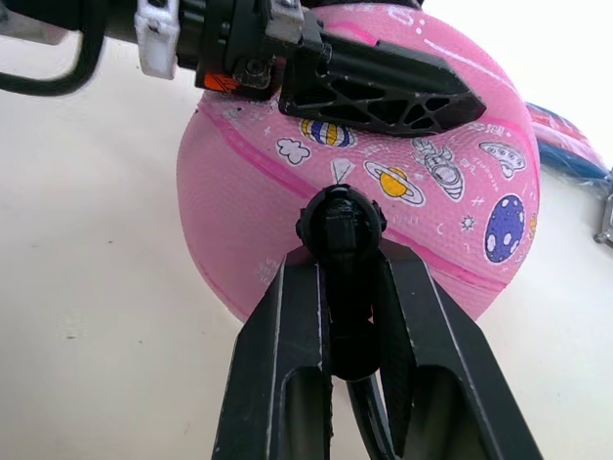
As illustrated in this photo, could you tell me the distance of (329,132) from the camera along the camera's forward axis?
127 millimetres

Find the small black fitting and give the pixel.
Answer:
(342,230)

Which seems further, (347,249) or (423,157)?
(423,157)

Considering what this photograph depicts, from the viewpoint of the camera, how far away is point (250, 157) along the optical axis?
0.128 metres

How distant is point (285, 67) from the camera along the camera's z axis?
0.397 feet

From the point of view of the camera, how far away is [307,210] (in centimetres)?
8.6

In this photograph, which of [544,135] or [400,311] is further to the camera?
[544,135]

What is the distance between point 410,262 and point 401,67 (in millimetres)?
73

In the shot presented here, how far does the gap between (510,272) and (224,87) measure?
12.1 cm

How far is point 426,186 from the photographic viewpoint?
4.86 inches

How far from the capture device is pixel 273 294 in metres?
0.073

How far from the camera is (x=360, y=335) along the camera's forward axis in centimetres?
8.1

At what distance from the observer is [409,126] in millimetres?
129

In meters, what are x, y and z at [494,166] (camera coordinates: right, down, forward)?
(0.067, -0.023, 0.135)

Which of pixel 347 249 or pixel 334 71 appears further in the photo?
pixel 334 71

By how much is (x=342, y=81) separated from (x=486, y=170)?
60 mm

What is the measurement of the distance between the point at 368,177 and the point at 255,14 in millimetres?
60

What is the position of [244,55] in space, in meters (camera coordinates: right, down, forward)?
(-0.019, -0.055, 0.118)
